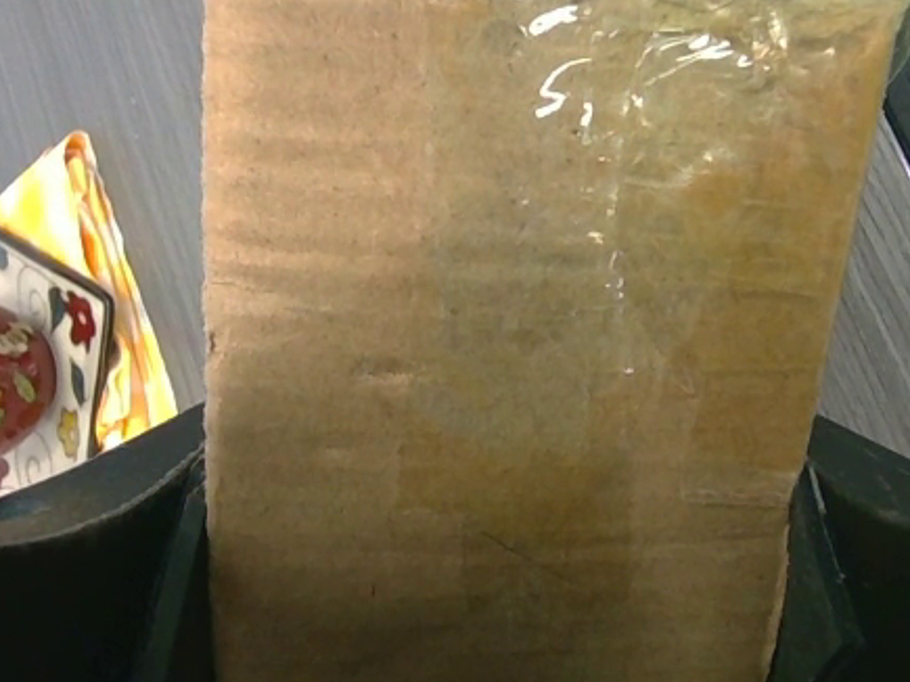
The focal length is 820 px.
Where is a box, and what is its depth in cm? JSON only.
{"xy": [505, 273], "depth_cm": 7.6}
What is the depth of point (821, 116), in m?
0.075
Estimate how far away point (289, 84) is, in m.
0.071
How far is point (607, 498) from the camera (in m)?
0.081
